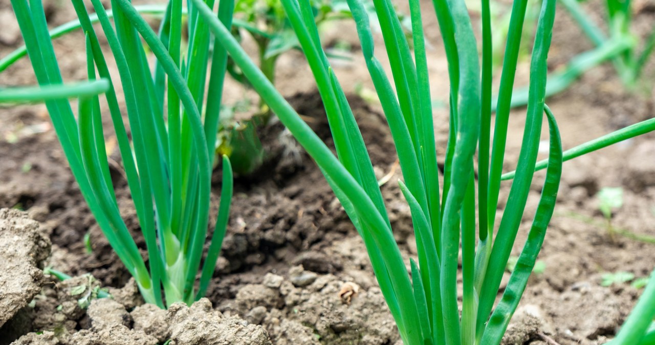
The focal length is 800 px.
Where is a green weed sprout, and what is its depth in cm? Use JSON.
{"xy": [610, 204], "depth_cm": 61.4}
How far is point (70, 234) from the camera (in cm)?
55.9
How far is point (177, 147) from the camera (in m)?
0.46
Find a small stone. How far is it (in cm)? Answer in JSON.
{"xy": [107, 314], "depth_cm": 47.1}
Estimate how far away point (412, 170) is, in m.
0.40
